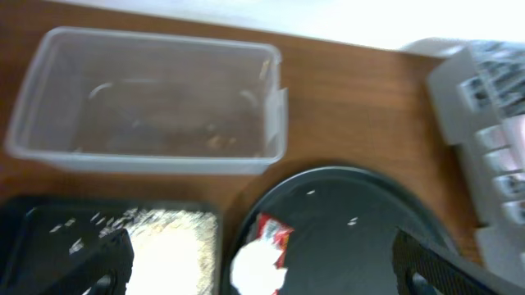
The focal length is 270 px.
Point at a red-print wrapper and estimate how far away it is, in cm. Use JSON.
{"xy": [271, 230], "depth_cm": 37.3}
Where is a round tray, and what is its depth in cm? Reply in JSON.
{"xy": [345, 207], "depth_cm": 42.3}
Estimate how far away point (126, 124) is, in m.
0.422
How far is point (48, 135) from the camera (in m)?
0.343
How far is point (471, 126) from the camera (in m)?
0.457
